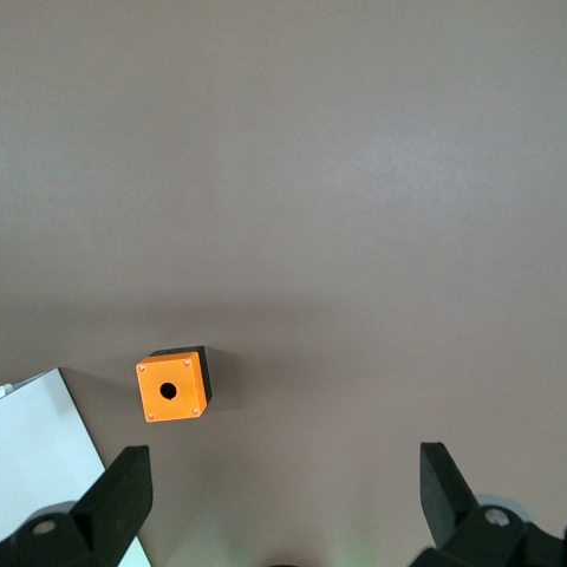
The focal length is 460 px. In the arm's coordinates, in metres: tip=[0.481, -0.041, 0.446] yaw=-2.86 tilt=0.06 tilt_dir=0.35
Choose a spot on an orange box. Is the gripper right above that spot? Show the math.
Orange box: at (173, 377)
Where the gripper would land: (323, 289)
Gap right in the image ~ -0.184 m
Gap up in the image ~ -0.100 m
Image right, in the arm's axes = (cos(yaw), sin(yaw)) = (cos(-2.86), sin(-2.86)) = (-0.961, -0.278)
Image up, in the arm's axes = (-sin(yaw), cos(yaw)) = (0.278, -0.961)
Move = gap right * image right + gap up * image up = -0.184 * (-0.961, -0.278) + (-0.100) * (0.278, -0.961) = (0.149, 0.147) m
Target = tip + move = (0.481, -0.041) + (0.149, 0.147) = (0.630, 0.106) m
Distance to move = sqrt(0.149**2 + 0.147**2) = 0.209 m
Lined up (within 0.02 m)? 0.209 >= 0.02, so no
